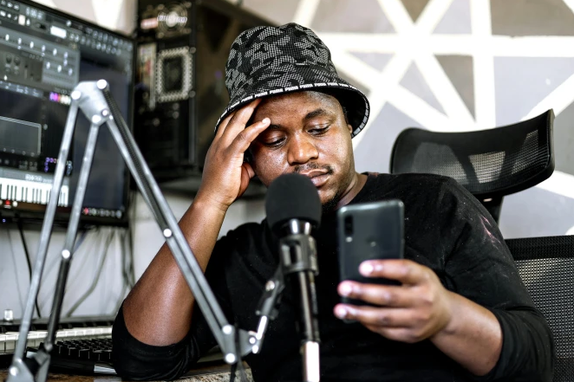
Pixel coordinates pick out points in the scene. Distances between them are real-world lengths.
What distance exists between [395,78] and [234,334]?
1.91 metres

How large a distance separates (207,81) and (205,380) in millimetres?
1160

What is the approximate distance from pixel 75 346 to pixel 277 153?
0.55 meters

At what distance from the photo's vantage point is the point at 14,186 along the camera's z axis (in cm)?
168

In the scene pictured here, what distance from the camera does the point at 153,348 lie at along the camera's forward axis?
4.14ft

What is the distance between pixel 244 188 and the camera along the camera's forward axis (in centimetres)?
136

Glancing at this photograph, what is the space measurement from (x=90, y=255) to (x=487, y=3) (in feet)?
5.29

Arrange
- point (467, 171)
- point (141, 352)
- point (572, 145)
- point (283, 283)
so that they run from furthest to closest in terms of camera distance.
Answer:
point (572, 145) → point (467, 171) → point (141, 352) → point (283, 283)

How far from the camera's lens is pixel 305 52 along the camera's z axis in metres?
1.39

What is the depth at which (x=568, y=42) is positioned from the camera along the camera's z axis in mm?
2311

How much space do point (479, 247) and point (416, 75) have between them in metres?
1.46

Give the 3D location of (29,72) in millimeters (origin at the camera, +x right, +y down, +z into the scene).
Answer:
(-651, -301, 1743)

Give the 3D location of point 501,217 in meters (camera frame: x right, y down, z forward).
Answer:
(0.74, 0.09, 2.35)

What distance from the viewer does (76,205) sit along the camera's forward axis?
88 centimetres

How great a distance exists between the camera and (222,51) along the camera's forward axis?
2.29 metres

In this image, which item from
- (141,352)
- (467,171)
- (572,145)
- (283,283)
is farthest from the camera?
(572,145)

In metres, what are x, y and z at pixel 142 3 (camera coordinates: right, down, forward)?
(-0.47, -0.61, 2.25)

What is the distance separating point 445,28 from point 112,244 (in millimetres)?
1405

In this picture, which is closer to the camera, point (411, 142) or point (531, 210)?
point (411, 142)

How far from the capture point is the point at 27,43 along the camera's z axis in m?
1.73

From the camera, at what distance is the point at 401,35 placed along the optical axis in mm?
2578

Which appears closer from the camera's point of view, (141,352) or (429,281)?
(429,281)

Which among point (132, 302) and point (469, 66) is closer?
point (132, 302)
